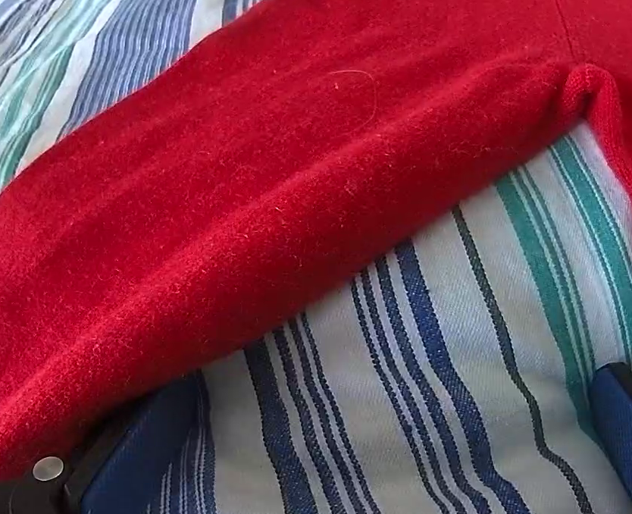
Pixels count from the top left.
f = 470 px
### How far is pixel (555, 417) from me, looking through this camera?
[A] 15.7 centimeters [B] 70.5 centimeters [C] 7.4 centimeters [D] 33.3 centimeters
C

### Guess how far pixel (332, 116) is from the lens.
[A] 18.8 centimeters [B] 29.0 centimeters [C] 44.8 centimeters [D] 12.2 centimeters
D

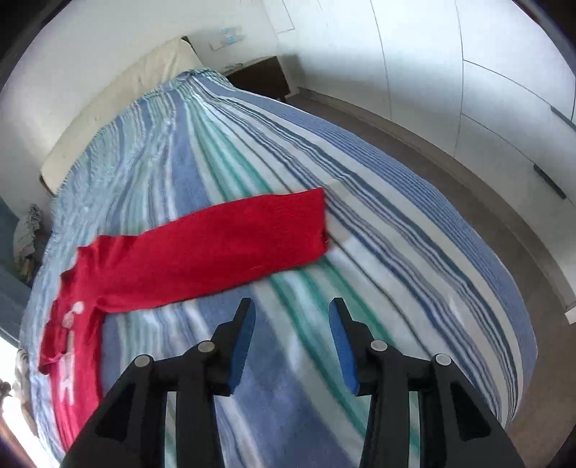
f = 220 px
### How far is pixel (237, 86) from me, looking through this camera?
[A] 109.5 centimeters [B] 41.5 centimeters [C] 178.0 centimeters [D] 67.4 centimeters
A

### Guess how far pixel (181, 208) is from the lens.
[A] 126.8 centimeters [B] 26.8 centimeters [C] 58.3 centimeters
B

